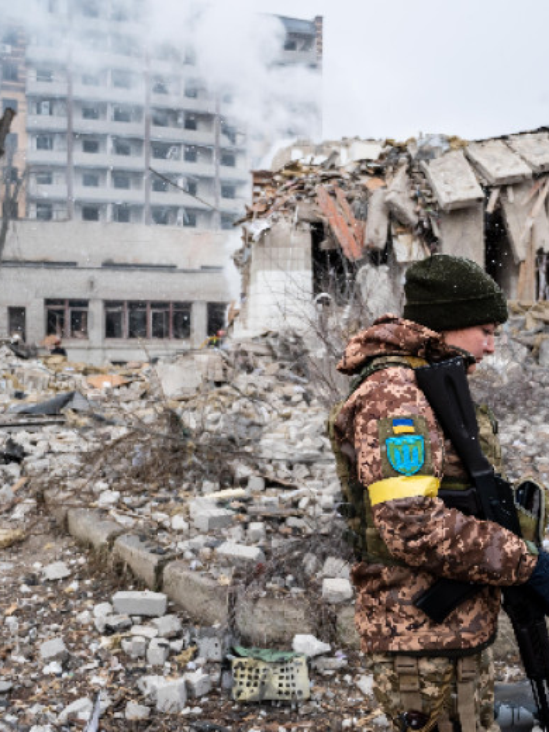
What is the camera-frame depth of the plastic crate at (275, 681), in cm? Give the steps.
Opposite edges: (231, 680), (309, 678)
True size parallel to the image plane ~ 31.9 cm
Apparent size = sqrt((309 - 231)**2 + (680 - 678)**2) = 78 px
Focal length ~ 720 px
Distance = focal length * true size / apparent size = 720 * 31.9 / 78 = 294.5 cm
